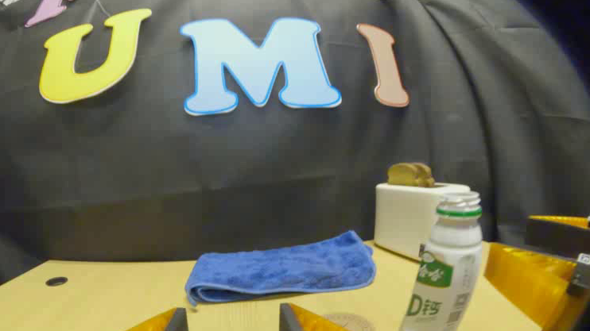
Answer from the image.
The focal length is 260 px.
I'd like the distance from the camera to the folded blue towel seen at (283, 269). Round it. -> approx. 41cm
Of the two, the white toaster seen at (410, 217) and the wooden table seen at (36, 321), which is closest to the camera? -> the wooden table
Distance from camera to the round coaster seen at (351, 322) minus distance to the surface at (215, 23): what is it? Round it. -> approx. -32cm
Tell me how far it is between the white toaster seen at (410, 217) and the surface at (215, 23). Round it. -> approx. 72cm
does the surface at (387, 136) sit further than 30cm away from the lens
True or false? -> true
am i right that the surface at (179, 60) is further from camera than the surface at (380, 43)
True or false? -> false
